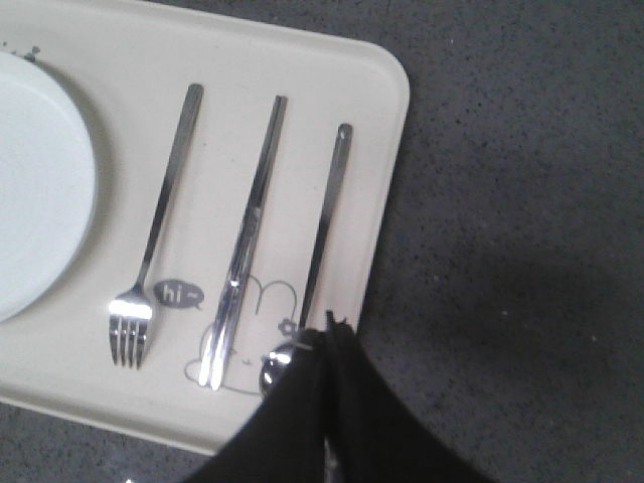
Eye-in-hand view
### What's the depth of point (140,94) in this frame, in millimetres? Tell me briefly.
Roughly 324 mm.

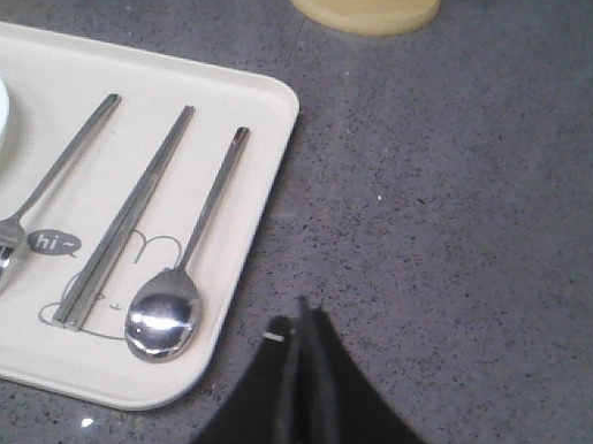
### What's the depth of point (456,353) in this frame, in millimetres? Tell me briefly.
Roughly 306 mm.

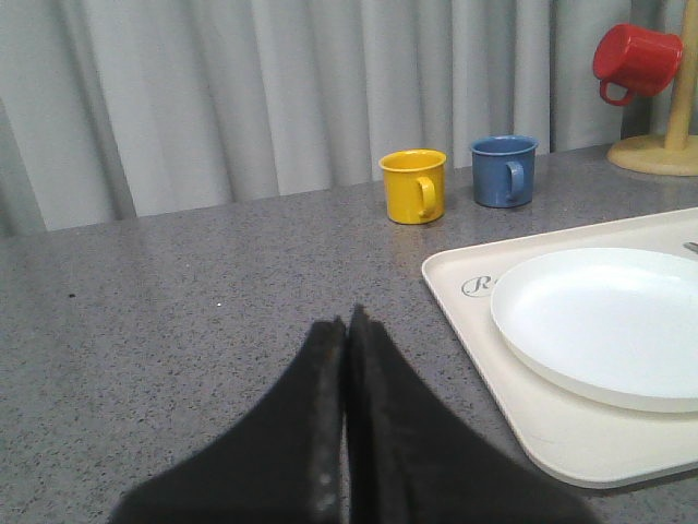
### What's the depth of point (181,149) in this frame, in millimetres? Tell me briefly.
Roughly 721 mm.

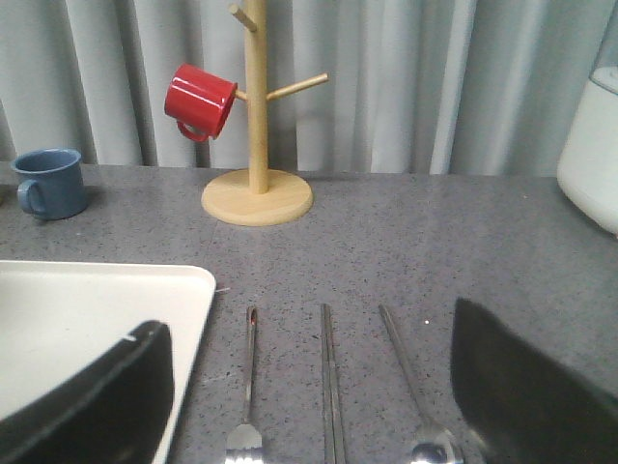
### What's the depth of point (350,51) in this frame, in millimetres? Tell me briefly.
Roughly 655 mm.

